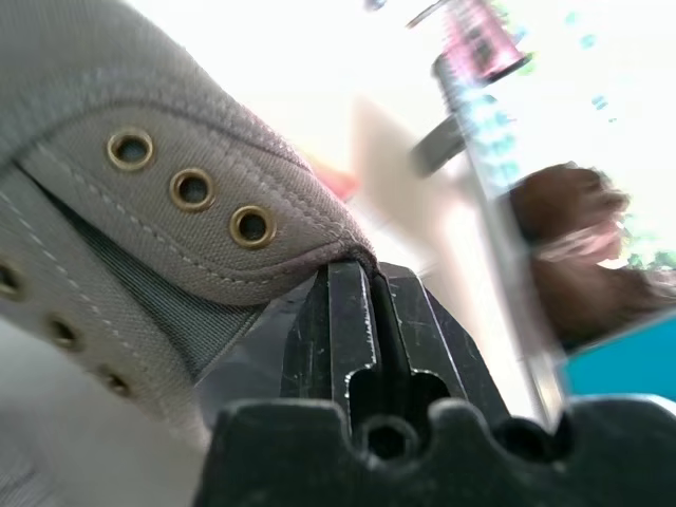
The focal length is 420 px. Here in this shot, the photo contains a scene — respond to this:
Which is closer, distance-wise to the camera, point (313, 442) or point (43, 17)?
point (313, 442)

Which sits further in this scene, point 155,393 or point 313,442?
point 155,393

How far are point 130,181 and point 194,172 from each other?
1.3cm

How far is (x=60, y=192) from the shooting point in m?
0.082

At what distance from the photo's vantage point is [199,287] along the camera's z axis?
8.7cm

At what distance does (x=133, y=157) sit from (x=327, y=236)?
4.2cm

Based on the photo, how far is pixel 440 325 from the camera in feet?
0.241

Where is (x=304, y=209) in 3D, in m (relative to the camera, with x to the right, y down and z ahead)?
(-0.006, -0.009, 0.090)

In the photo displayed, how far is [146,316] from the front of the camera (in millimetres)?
89

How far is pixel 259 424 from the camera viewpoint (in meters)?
0.056

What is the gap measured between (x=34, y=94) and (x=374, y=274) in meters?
0.080

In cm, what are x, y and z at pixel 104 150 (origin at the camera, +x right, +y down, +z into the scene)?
(-4.5, -2.0, 8.2)

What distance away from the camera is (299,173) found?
0.091 metres

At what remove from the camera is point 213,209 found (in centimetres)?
8.5

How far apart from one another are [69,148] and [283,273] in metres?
0.049

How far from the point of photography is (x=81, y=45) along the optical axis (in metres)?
0.087

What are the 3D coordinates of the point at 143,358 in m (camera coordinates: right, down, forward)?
(-0.040, 0.023, 0.089)

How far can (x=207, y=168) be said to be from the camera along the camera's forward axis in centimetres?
8.4

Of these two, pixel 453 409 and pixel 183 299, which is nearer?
pixel 453 409

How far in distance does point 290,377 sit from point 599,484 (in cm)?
4.3
